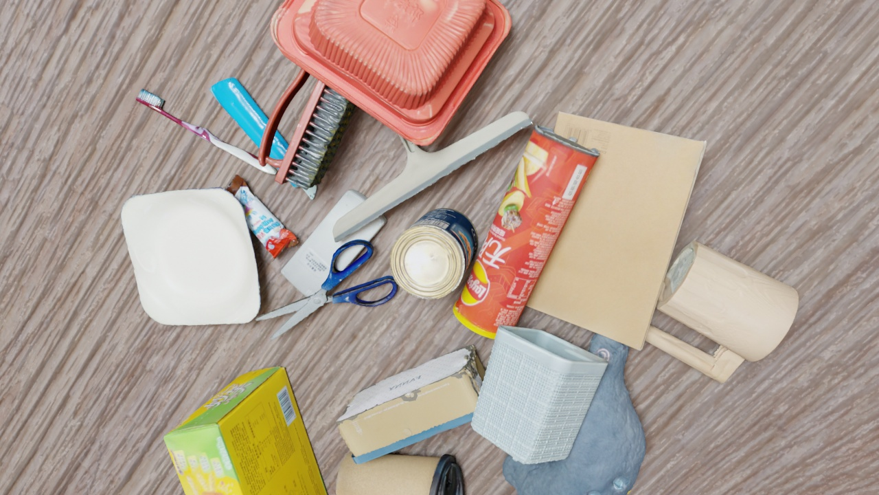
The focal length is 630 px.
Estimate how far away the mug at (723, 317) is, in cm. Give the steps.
Edges: (663, 279), (784, 337)
Physical size parallel to the image plane ≈ 13.5 cm
Size in the image = √((784 − 663)² + (337 − 279)²) = 134 px
Depth = focal length × physical size ÷ size in the image = 630 × 13.5 ÷ 134 = 63.5 cm
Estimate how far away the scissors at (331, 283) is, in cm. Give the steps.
Edges: (256, 320), (372, 246)
Physical size parallel to the image plane ≈ 15.7 cm
Size in the image = √((372 − 256)² + (320 − 246)²) = 138 px
Depth = focal length × physical size ÷ size in the image = 630 × 15.7 ÷ 138 = 71.7 cm
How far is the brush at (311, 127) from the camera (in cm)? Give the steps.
Edges: (326, 85), (277, 182)
Physical size parallel to the image plane ≈ 11.0 cm
Size in the image = √((326 − 277)² + (182 − 85)²) = 109 px
Depth = focal length × physical size ÷ size in the image = 630 × 11.0 ÷ 109 = 63.6 cm
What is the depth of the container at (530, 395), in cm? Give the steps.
Edges: (557, 336), (507, 454)
Physical size parallel to the image plane ≈ 12.8 cm
Size in the image = √((557 − 507)² + (454 − 336)²) = 128 px
Depth = focal length × physical size ÷ size in the image = 630 × 12.8 ÷ 128 = 63.0 cm
